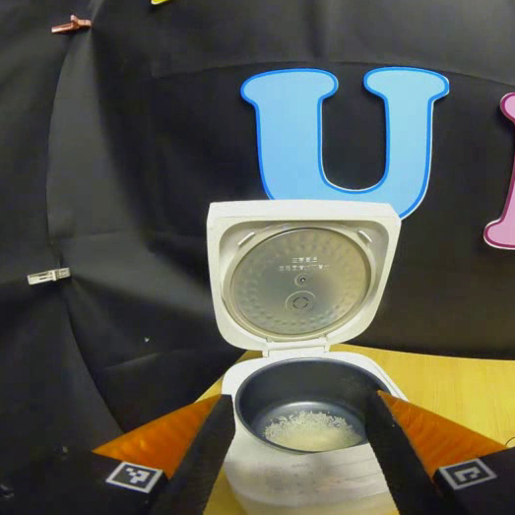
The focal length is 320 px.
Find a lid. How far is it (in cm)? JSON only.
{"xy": [299, 250], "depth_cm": 37.3}
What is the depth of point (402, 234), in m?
0.483
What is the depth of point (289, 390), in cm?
42.8
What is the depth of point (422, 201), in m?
0.445
